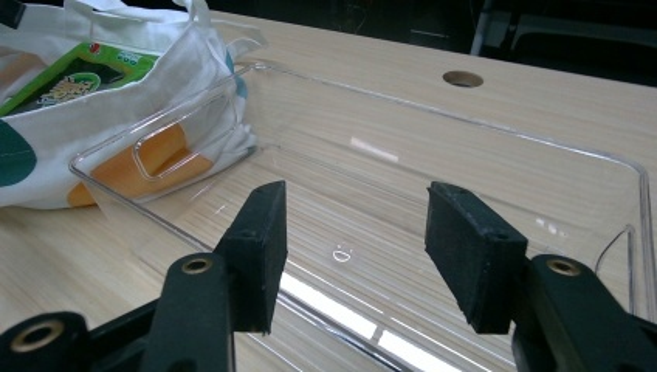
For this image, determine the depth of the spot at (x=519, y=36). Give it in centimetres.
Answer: 101.7
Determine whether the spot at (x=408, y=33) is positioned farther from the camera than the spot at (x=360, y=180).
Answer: yep
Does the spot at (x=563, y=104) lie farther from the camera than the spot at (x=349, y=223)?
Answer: yep
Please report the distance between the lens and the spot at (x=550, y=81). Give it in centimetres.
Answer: 41.1
